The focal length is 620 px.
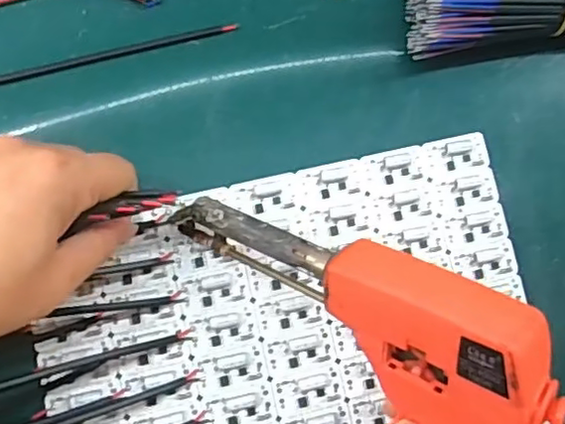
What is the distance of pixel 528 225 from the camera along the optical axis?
32.8 centimetres

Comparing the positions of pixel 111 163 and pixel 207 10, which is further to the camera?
pixel 207 10

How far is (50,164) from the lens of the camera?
24.1cm

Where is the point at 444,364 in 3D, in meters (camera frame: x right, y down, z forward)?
(0.058, 0.055, 0.222)

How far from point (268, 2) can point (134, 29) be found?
72 millimetres

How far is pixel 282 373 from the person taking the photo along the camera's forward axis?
318mm

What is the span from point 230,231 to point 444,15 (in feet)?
0.486

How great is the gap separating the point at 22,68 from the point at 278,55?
0.131 meters

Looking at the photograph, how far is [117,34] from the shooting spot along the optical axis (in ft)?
1.082

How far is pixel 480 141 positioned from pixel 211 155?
0.471 ft

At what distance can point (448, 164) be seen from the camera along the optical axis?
32.9 cm

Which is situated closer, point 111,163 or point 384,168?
point 111,163

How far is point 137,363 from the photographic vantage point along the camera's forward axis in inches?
12.43

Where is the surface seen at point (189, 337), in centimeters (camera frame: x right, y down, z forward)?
(-4.6, 6.2, 31.7)

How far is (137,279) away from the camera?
0.319 m

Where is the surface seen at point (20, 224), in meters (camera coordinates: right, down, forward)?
(-0.093, 0.004, 0.231)

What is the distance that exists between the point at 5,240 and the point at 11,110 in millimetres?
117

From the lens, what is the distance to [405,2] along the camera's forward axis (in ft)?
1.092

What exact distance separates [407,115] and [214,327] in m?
0.148

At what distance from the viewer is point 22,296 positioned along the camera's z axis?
0.236m
